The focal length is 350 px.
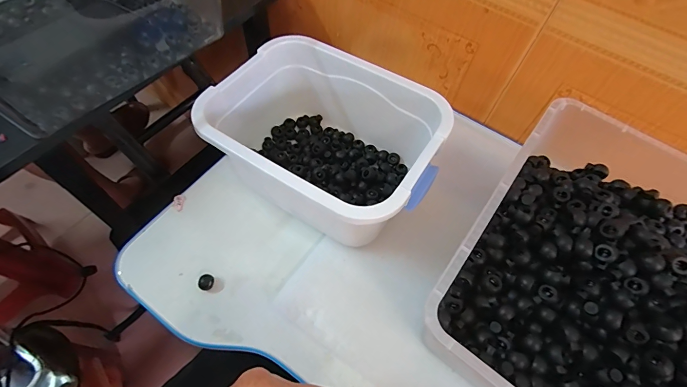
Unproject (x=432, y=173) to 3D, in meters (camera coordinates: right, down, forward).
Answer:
(0.098, -0.022, 0.384)

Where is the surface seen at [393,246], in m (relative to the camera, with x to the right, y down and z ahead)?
(0.061, 0.064, 0.427)

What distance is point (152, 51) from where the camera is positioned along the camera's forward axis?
0.437 m

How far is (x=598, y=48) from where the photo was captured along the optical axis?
39.1 centimetres

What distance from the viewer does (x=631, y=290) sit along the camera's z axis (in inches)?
11.07

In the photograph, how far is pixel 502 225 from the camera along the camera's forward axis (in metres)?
0.325

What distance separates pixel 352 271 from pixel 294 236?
85mm

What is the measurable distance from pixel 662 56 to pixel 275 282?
0.479 meters

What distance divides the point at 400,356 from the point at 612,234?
0.230 metres

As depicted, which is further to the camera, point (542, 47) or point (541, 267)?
point (542, 47)

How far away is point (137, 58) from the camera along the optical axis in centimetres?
42.6

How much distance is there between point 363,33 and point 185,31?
0.906ft

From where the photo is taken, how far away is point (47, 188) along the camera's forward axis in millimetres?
1272

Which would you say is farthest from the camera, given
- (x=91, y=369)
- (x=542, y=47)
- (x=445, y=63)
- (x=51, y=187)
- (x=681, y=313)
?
(x=51, y=187)

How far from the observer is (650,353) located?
263 mm

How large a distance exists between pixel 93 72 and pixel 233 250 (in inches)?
10.18

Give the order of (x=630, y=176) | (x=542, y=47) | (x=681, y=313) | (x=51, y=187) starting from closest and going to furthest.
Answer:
1. (x=681, y=313)
2. (x=630, y=176)
3. (x=542, y=47)
4. (x=51, y=187)

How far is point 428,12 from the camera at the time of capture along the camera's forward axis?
1.562 feet

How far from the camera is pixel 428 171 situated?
1.263 feet

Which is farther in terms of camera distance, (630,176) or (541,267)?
(630,176)

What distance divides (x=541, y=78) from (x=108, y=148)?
1224 millimetres

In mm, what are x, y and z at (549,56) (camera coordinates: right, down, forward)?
(250, -167, 426)

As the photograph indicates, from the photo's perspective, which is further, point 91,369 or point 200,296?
point 91,369
